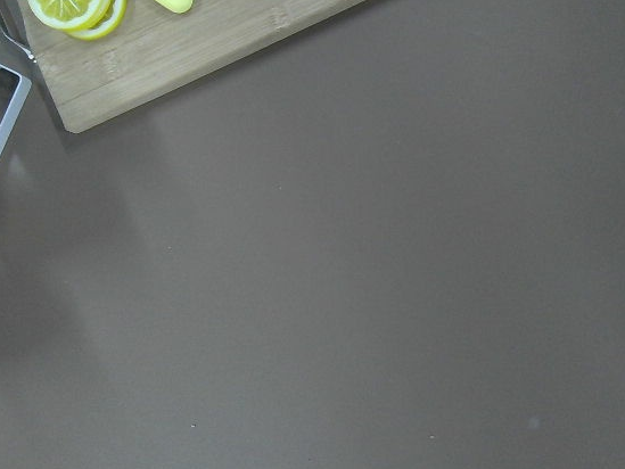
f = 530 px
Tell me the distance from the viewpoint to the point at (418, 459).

Roughly 41.1 centimetres.

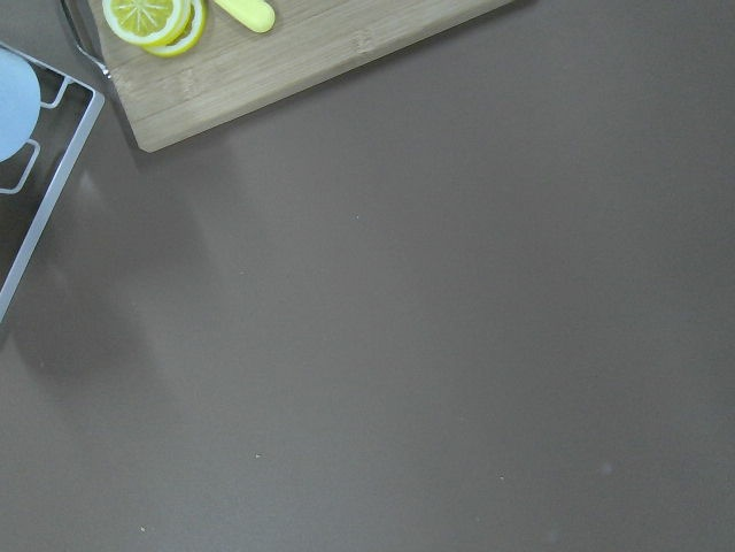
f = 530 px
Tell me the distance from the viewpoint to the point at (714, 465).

Roughly 39.8 centimetres.

